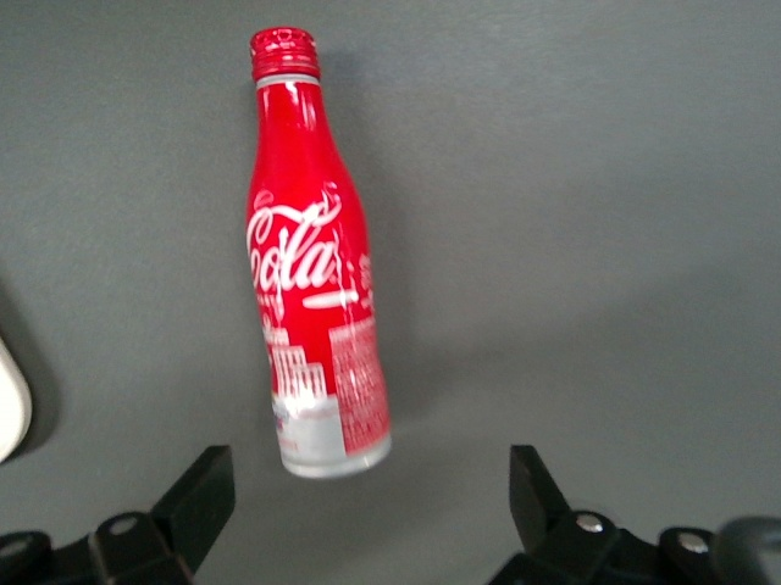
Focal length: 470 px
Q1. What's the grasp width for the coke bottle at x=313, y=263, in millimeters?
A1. I'd estimate 49 millimeters.

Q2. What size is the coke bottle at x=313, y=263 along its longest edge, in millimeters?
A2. I make the coke bottle at x=313, y=263 about 182 millimeters.

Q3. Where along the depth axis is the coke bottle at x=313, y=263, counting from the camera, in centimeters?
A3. About 18.3 centimeters.

